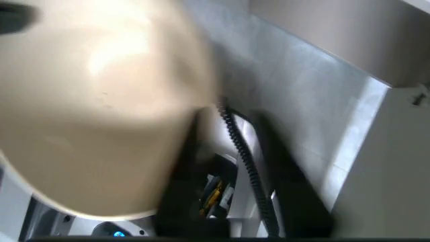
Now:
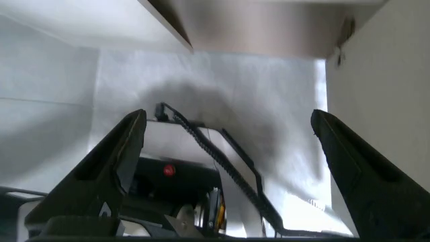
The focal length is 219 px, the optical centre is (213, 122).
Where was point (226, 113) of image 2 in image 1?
[252, 96]
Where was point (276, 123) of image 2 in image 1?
[300, 125]
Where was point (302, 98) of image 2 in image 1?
[337, 110]
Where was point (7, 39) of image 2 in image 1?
out of view
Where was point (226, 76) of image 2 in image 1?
[268, 54]
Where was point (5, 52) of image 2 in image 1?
out of view
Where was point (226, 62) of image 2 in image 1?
[275, 38]
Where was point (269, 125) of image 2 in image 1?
[291, 124]
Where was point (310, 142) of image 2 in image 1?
[324, 155]
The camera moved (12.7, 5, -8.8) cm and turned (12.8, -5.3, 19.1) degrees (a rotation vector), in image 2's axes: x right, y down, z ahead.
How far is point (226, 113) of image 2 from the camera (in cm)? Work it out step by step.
Match in image 1: (252, 96)
Lens distortion: small
With the camera's turn undone = (252, 96) rotated by (-12.8, 5.3, -19.1) degrees = (270, 129)
Shift in x = 270 − 226 = 44 px
Pixels from centre = 270 − 213 = 57 px
Depth = (focal length × move right − pixels from centre × move ahead) ÷ shift = (219 × 12.7 − 57 × (-8.8)) ÷ 44 = (2781.3 − (-501.6)) ÷ 44 = 3282.9 ÷ 44 = 74.6 cm
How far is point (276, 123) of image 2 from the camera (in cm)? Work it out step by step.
Match in image 1: (300, 125)
Lens distortion: small
With the camera's turn undone = (300, 125) rotated by (-12.8, 5.3, -19.1) degrees = (330, 141)
Shift in x = 330 − 276 = 54 px
Pixels from centre = 330 − 213 = 117 px
Depth = (focal length × move right − pixels from centre × move ahead) ÷ shift = (219 × 12.7 − 117 × (-8.8)) ÷ 54 = (2781.3 − (-1029.6)) ÷ 54 = 3810.9 ÷ 54 = 70.6 cm
